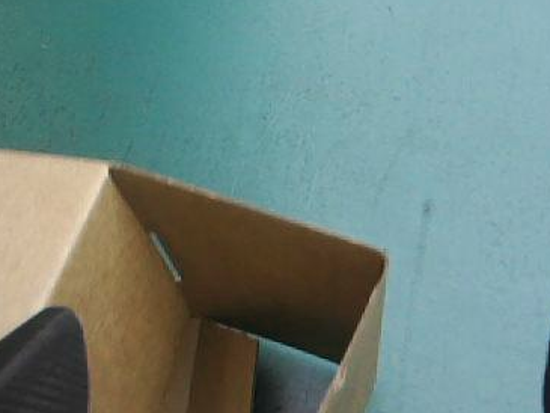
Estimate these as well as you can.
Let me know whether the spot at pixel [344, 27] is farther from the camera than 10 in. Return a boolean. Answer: true
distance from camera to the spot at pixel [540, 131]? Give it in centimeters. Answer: 46.4 cm
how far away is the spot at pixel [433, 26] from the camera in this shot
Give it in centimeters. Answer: 49.6 cm
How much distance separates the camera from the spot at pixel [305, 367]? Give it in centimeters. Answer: 42.5 cm
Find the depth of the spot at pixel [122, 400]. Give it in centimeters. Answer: 35.2 cm
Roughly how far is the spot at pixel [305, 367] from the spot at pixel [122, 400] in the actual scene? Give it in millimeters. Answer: 114 mm
